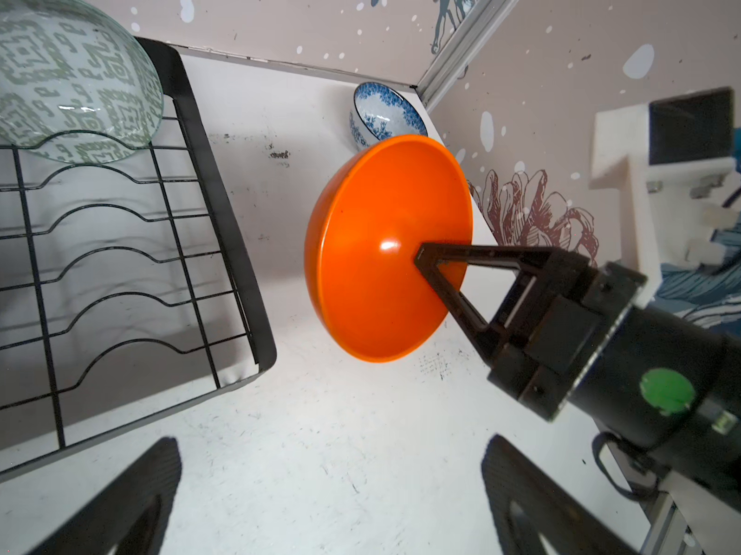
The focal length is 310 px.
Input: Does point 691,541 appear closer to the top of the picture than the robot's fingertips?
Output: No.
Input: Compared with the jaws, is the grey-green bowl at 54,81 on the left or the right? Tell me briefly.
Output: Easy: left.
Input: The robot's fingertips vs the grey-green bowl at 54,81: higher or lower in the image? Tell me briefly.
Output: In the image, the robot's fingertips appear lower than the grey-green bowl at 54,81.
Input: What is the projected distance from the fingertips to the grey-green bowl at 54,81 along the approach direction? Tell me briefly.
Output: 229 mm in the pointing direction.
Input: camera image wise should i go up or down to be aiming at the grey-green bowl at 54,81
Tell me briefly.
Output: Up, as the camera sees it.
